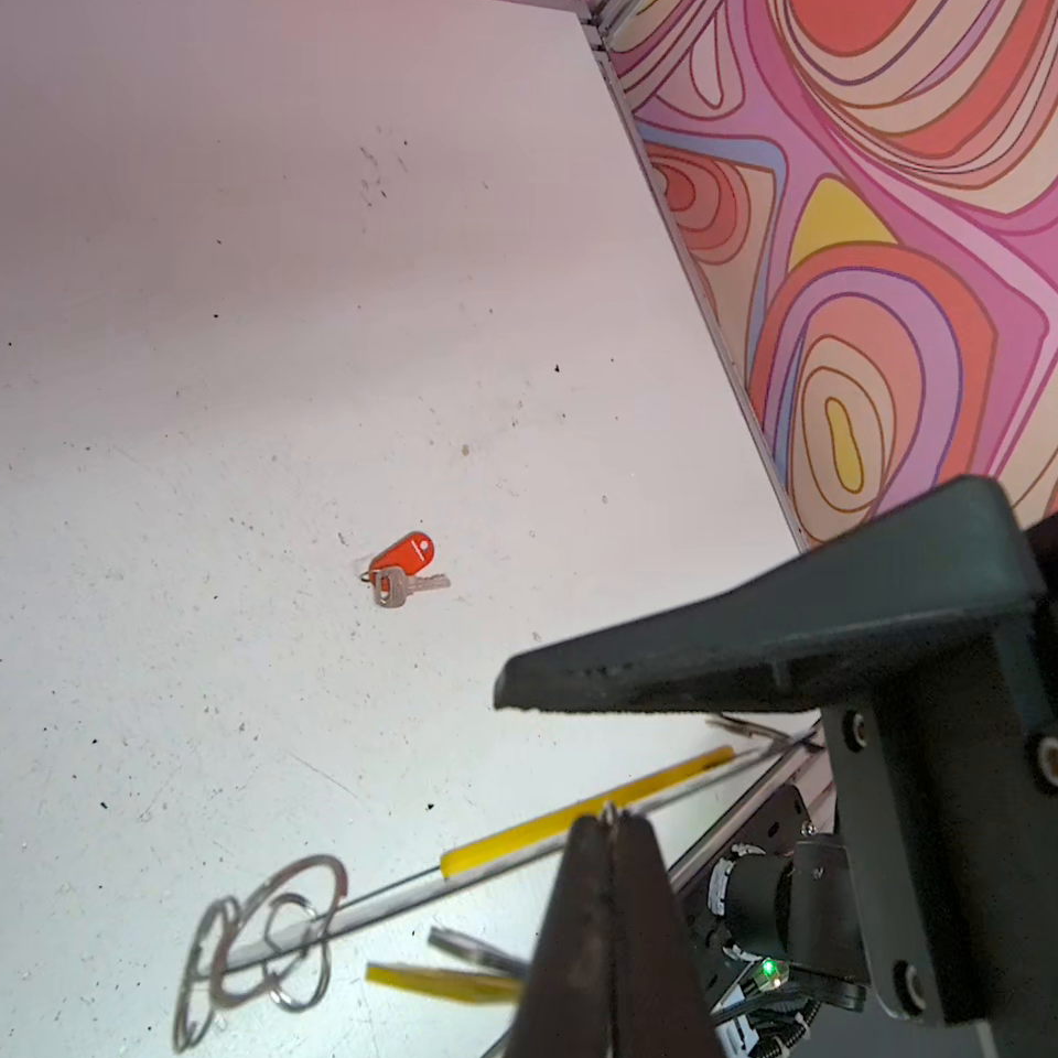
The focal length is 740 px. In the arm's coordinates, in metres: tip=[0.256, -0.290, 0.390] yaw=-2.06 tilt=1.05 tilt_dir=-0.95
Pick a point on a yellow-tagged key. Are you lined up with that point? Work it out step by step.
Yellow-tagged key: pixel (439, 981)
Where the gripper would land if it went straight down: (132, 827)
Error right in the picture ≈ 0.172 m
Error up in the picture ≈ -0.078 m
Picture right, in the arm's axes = (cos(yaw), sin(yaw)) = (cos(-2.06), sin(-2.06)) = (-0.470, -0.883)
Picture up, in the arm's axes = (-sin(yaw), cos(yaw)) = (0.883, -0.470)
Move = error right · picture right + error up · picture up = 0.172 · (-0.470, -0.883) + (-0.078) · (0.883, -0.470) = (-0.150, -0.115) m
New position = tip + move = (0.256, -0.290) + (-0.150, -0.115) = (0.106, -0.405) m
Distance to move = √((-0.150)² + (-0.115)²) = 0.189 m
Lined up (within 0.02 m)? 0.189 ≥ 0.02, so no
